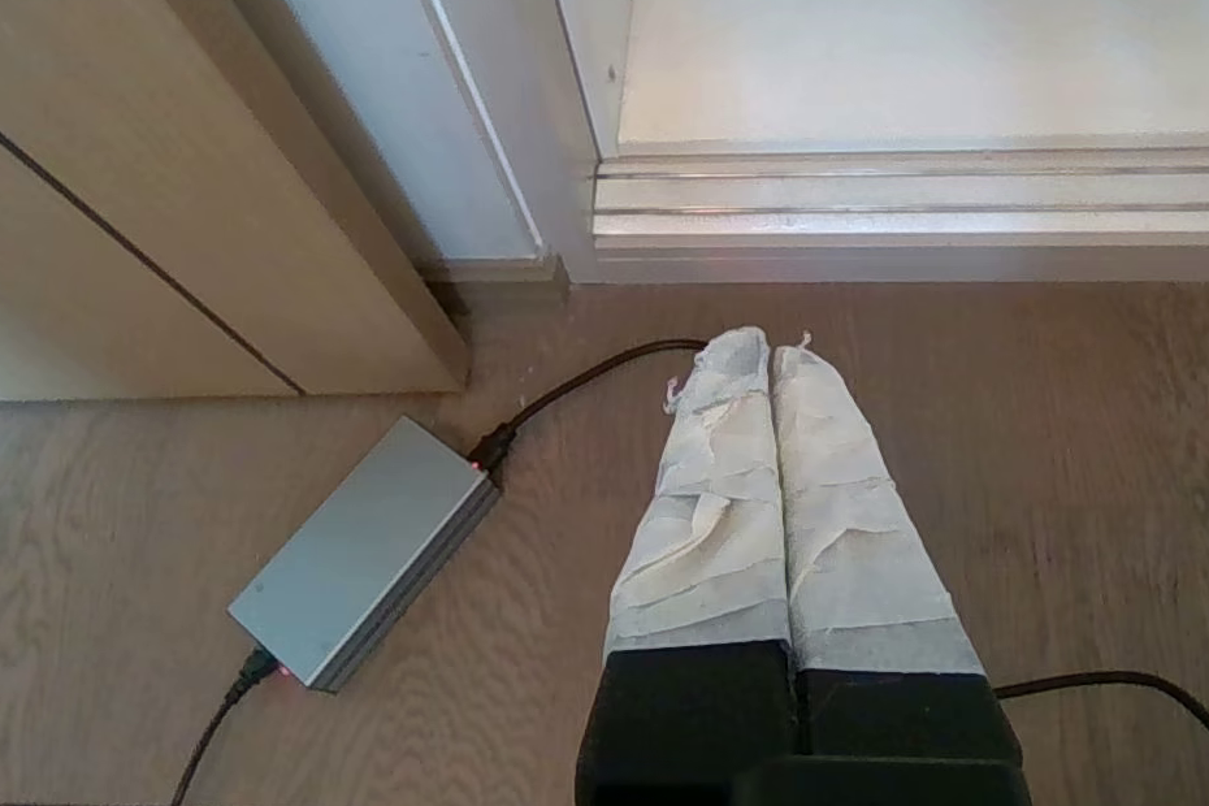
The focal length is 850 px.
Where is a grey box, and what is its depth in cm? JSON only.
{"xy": [382, 533], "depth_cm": 68.5}
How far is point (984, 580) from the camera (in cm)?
69.0
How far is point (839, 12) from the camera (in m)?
0.862
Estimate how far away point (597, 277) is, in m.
0.832
